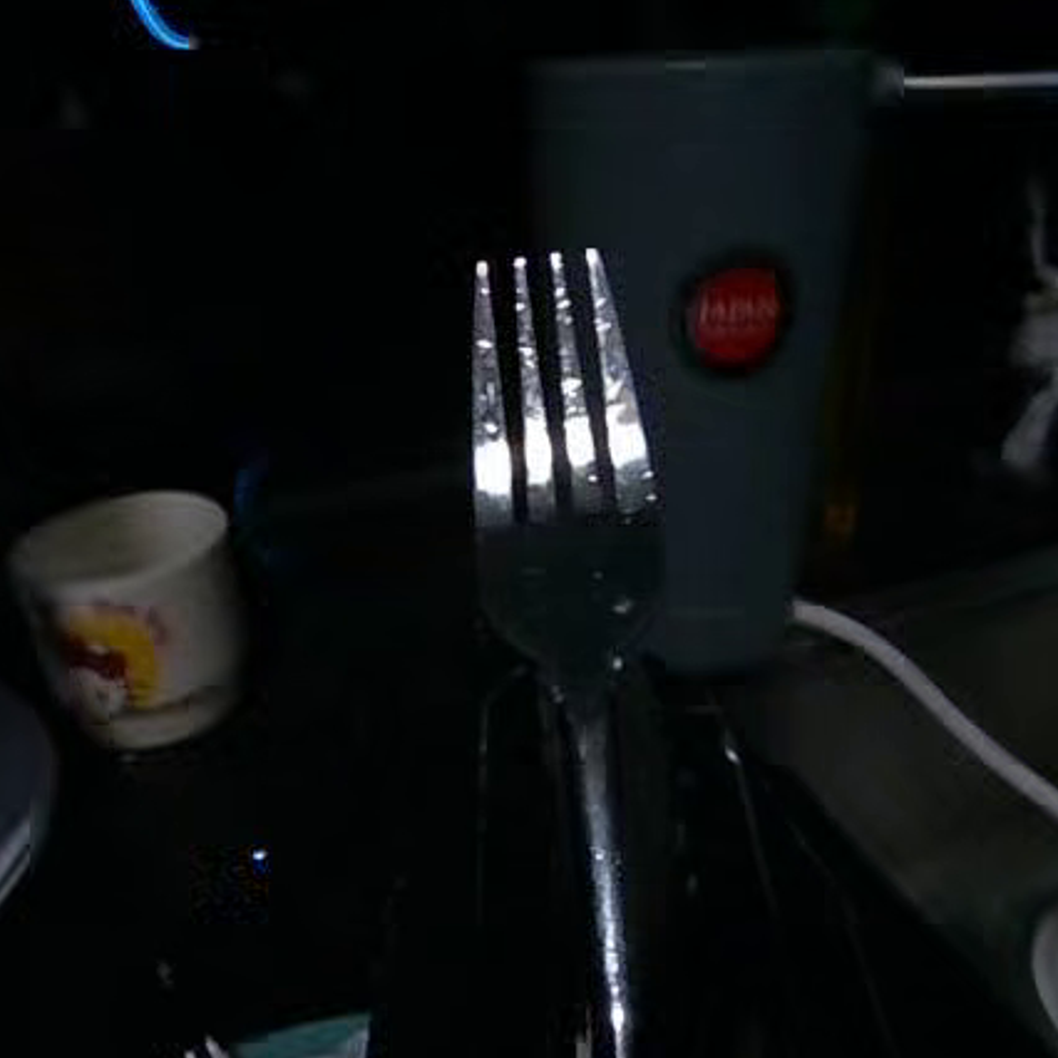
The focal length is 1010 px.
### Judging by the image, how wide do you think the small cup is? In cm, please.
8.0 centimeters

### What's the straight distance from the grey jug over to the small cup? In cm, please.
24.5 centimeters

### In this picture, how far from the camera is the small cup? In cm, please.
39.7 centimeters

